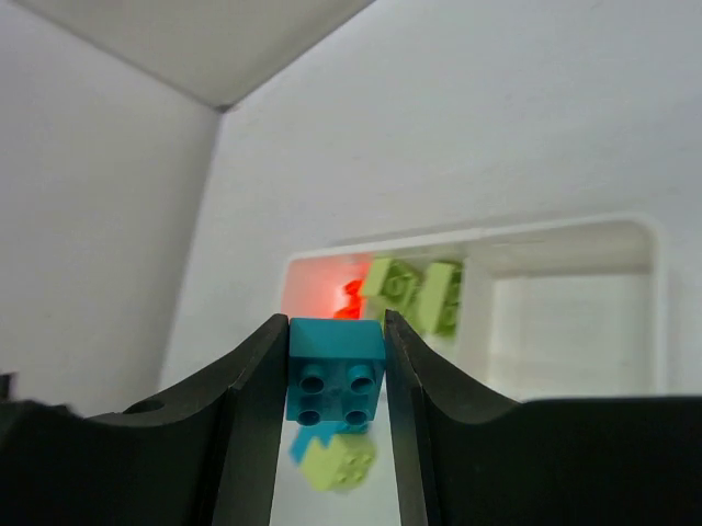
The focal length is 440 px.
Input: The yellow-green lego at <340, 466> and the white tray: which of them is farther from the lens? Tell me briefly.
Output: The yellow-green lego.
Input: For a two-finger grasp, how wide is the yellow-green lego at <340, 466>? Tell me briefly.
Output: Something like 4.0 cm.
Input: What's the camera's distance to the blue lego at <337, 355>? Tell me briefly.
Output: It's roughly 12.6 cm from the lens.
